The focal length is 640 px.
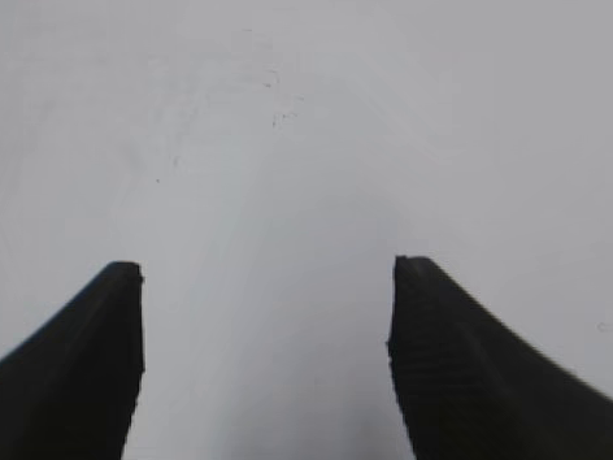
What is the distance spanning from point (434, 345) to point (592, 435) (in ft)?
0.103

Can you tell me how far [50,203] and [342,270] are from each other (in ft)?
0.627

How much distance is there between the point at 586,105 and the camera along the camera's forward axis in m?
0.475

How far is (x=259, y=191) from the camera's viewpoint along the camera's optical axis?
0.418 metres

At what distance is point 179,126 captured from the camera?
17.42 inches

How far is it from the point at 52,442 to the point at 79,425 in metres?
0.011

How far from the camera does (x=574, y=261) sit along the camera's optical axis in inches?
15.92

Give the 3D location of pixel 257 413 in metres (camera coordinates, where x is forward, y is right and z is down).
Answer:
(0.344, -0.026, 0.096)

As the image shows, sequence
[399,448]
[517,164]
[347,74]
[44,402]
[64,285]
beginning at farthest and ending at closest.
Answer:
[347,74] > [517,164] > [64,285] > [399,448] > [44,402]

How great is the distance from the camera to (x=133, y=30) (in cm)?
49.2

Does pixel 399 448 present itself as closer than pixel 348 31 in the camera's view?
Yes

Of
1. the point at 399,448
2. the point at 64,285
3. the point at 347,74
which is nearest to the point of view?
the point at 399,448

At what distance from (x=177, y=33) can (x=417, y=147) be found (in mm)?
212

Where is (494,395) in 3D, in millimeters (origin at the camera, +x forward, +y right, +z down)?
(80, 22, 20)

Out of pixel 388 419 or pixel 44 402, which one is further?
pixel 388 419

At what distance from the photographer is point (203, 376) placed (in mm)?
352

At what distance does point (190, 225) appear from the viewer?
0.401 m

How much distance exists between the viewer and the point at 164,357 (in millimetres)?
356

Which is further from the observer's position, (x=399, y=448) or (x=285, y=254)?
(x=285, y=254)

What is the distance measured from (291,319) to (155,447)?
0.323 feet

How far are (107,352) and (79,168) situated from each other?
35.0cm

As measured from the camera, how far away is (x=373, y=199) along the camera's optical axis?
0.420 metres

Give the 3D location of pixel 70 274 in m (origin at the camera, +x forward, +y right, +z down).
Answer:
(0.378, -0.140, 0.027)
